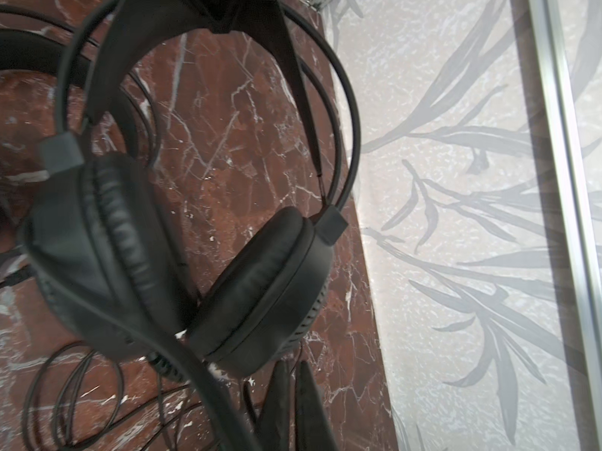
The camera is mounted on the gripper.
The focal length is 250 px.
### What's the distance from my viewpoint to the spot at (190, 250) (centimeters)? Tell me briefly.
Seen from the camera, the spot at (190, 250) lies at a depth of 35.1 centimeters.

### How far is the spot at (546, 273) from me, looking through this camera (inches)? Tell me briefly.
In camera coordinates, the spot at (546, 273) has a depth of 19.3 inches.

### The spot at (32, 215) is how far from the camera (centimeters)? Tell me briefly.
The distance from the camera to the spot at (32, 215) is 10.5 centimeters.

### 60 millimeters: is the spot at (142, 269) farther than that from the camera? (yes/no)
yes

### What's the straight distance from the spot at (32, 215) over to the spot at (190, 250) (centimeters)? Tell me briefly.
The spot at (32, 215) and the spot at (190, 250) sit about 25.2 centimeters from each other.

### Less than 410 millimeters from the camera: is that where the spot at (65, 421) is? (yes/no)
yes

